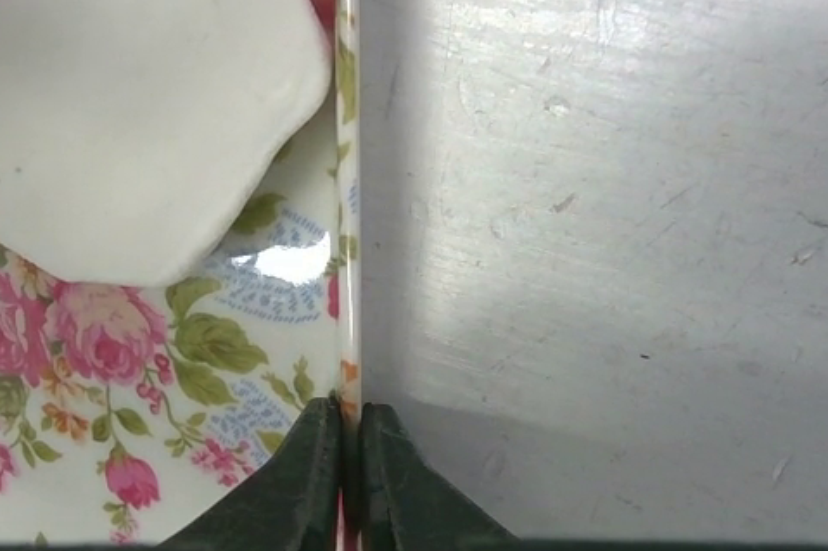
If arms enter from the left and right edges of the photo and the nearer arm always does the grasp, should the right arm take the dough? no
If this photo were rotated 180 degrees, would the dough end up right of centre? yes
